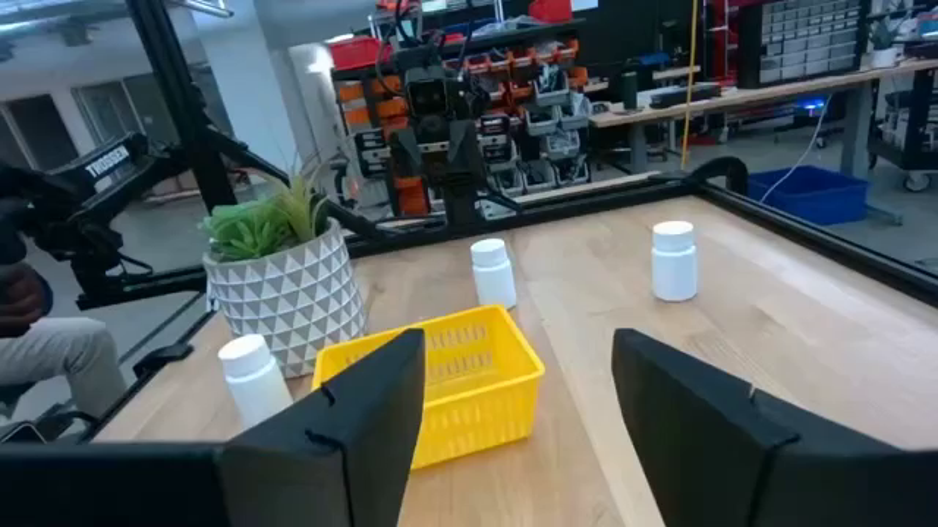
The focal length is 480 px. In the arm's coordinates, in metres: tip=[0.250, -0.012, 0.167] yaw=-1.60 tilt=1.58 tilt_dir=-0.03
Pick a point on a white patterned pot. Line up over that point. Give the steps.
White patterned pot: at (287, 297)
Spot straight below the gripper: below the image
Error right in the image: about -0.192 m
Error up in the image: about 0.288 m
Image right, in the arm's axes = (cos(yaw), sin(yaw)) = (cos(-1.60), sin(-1.60)) = (-0.029, -1.000)
Image up, in the arm's axes = (-sin(yaw), cos(yaw)) = (1.000, -0.029)
Move = error right * image right + error up * image up = -0.192 * (-0.029, -1.000) + 0.288 * (1.000, -0.029) = (0.294, 0.184) m
Target = tip + move = (0.250, -0.012) + (0.294, 0.184) = (0.544, 0.172) m
Distance to move = sqrt(0.294^2 + 0.184^2) = 0.347 m
Already lined up (within 0.02 m)? 0.347 >= 0.02, so no
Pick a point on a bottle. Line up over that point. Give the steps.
Bottle: at (493, 273)
Spot straight below the gripper: below the image
Error right in the image: about -0.012 m
Error up in the image: about 0.360 m
Image right, in the arm's axes = (cos(yaw), sin(yaw)) = (cos(-1.60), sin(-1.60)) = (-0.029, -1.000)
Image up, in the arm's axes = (-sin(yaw), cos(yaw)) = (1.000, -0.029)
Move = error right * image right + error up * image up = -0.012 * (-0.029, -1.000) + 0.360 * (1.000, -0.029) = (0.360, 0.002) m
Target = tip + move = (0.250, -0.012) + (0.360, 0.002) = (0.610, -0.010) m
Distance to move = sqrt(0.360^2 + 0.002^2) = 0.360 m
Already lined up (within 0.02 m)? 0.360 >= 0.02, so no
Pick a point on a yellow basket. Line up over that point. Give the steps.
Yellow basket: at (484, 363)
Spot straight below the gripper: below the image
Error right in the image: about -0.030 m
Error up in the image: about 0.243 m
Image right, in the arm's axes = (cos(yaw), sin(yaw)) = (cos(-1.60), sin(-1.60)) = (-0.029, -1.000)
Image up, in the arm's axes = (-sin(yaw), cos(yaw)) = (1.000, -0.029)
Move = error right * image right + error up * image up = -0.030 * (-0.029, -1.000) + 0.243 * (1.000, -0.029) = (0.244, 0.023) m
Target = tip + move = (0.250, -0.012) + (0.244, 0.023) = (0.494, 0.011) m
Distance to move = sqrt(0.244^2 + 0.023^2) = 0.245 m
Already lined up (within 0.02 m)? 0.245 >= 0.02, so no
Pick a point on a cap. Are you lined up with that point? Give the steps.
Cap: at (671, 239)
Spot straight below the gripper: below the image
Error right in the image: about 0.156 m
Error up in the image: about 0.320 m
Image right, in the arm's axes = (cos(yaw), sin(yaw)) = (cos(-1.60), sin(-1.60)) = (-0.029, -1.000)
Image up, in the arm's axes = (-sin(yaw), cos(yaw)) = (1.000, -0.029)
Move = error right * image right + error up * image up = 0.156 * (-0.029, -1.000) + 0.320 * (1.000, -0.029) = (0.315, -0.165) m
Target = tip + move = (0.250, -0.012) + (0.315, -0.165) = (0.565, -0.177) m
Distance to move = sqrt(0.315^2 + (-0.165)^2) = 0.356 m
Lined up (within 0.02 m)? 0.356 >= 0.02, so no
